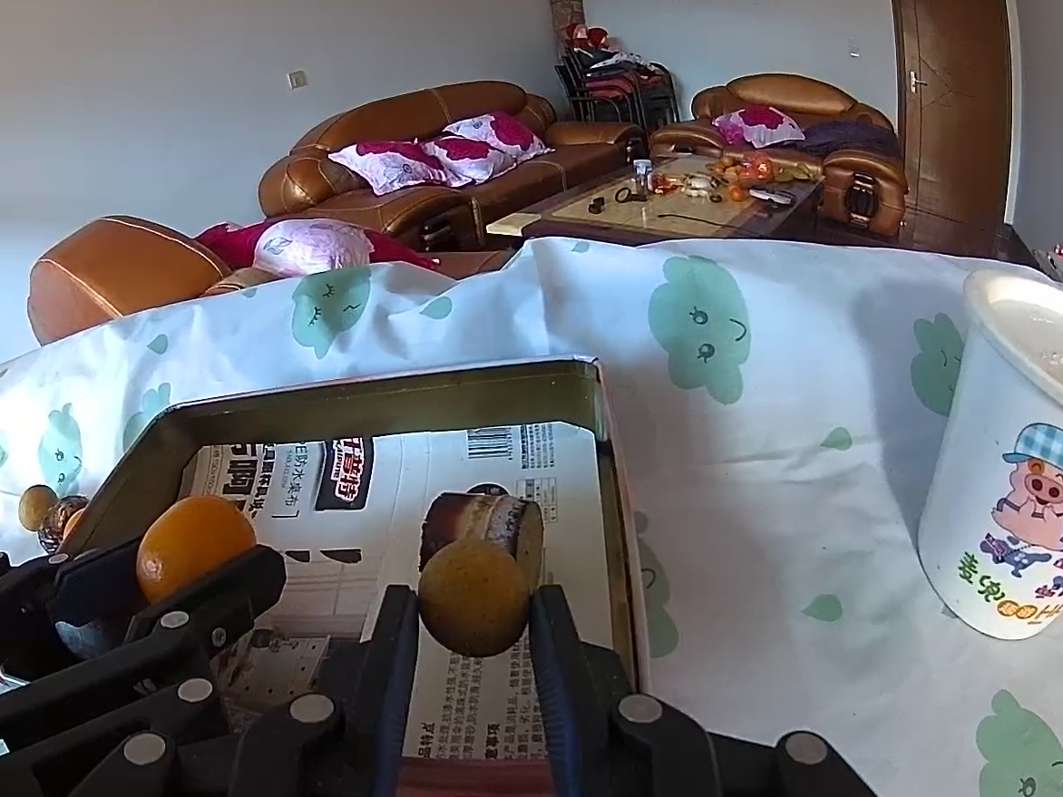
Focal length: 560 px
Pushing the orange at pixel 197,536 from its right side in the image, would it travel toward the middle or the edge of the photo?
The edge.

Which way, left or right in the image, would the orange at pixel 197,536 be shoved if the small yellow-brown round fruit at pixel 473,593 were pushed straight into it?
Left.

